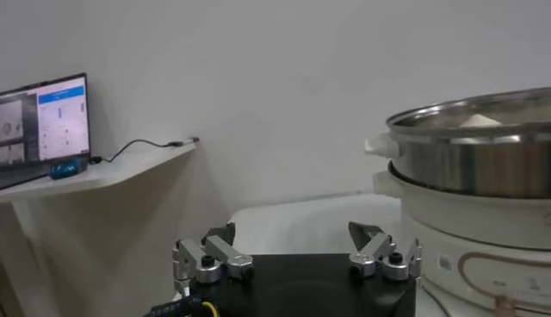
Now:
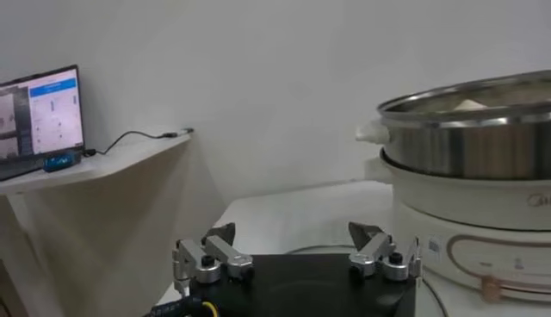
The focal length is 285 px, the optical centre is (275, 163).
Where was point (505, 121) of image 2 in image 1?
[518, 138]
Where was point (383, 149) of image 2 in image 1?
[391, 163]
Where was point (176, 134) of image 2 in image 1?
[181, 143]
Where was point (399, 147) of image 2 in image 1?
[408, 162]
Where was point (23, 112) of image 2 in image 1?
[31, 118]
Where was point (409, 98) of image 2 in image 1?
[418, 111]
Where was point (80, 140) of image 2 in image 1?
[86, 147]
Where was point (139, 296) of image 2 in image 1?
[139, 305]
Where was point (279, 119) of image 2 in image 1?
[285, 129]
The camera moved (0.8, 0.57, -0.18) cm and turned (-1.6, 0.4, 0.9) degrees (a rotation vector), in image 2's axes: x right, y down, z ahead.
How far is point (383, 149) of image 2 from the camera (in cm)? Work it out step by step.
Same point in image 1: (391, 163)
Lens distortion: small
Corrected for the turn = (391, 163) rotated by (1.6, -0.4, -0.9) degrees = (389, 153)
Parallax in x = 389 − 383 = 6 px, too small to triangulate
Depth by eye ≈ 43.8 cm
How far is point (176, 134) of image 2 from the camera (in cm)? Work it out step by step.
Same point in image 1: (181, 143)
Lens distortion: small
Corrected for the turn = (181, 143) rotated by (1.6, -0.4, -0.9) degrees = (178, 136)
Parallax in x = 178 − 176 = 2 px, too small to triangulate
Depth by eye ≈ 74.8 cm
